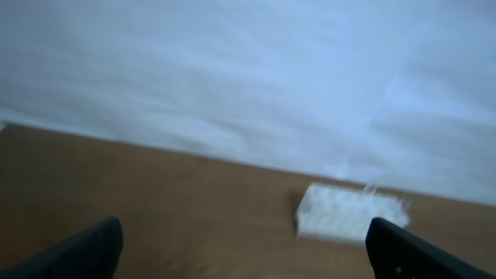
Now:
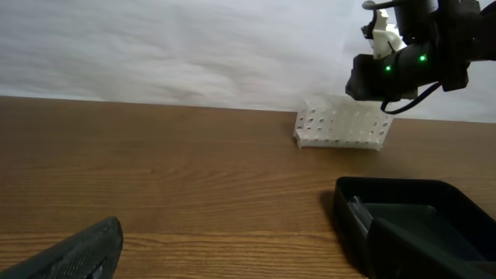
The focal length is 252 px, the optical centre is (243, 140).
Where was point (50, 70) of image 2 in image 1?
[62, 109]
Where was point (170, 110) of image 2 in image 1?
[176, 162]
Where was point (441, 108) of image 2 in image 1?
[469, 187]
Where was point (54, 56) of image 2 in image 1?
[66, 98]
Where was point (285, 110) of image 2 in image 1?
[298, 171]
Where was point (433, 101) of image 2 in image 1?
[461, 180]
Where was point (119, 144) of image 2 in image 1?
[118, 215]
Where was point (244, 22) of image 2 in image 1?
[260, 88]
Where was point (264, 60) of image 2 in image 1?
[278, 124]
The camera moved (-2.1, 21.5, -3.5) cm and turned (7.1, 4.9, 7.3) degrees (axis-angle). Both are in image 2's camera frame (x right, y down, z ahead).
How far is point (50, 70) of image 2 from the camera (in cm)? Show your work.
In image 1: (62, 109)
Lens distortion: small
Without the rotation = (62, 109) rotated by (-7.1, -4.9, -7.3) degrees = (27, 165)
Parallax in y = 165 - 70 = 95 px
Pixels from centre = 165 - 140 = 25 px
Depth = (focal length * move down - pixels from centre * move ahead) / parallax = (252 * 21.5 - 25 * (-3.5)) / 95 = (5418 - (-87.5)) / 95 = 5505.5 / 95 = 58.0 cm
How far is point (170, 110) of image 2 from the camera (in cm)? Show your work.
In image 1: (176, 162)
Lens distortion: small
Without the rotation = (176, 162) rotated by (-7.1, -4.9, -7.3) degrees = (156, 205)
Parallax in y = 205 - 110 = 95 px
Pixels from centre = 205 - 140 = 65 px
Depth = (focal length * move down - pixels from centre * move ahead) / parallax = (252 * 21.5 - 65 * (-3.5)) / 95 = (5418 - (-227.5)) / 95 = 5645.5 / 95 = 59.4 cm
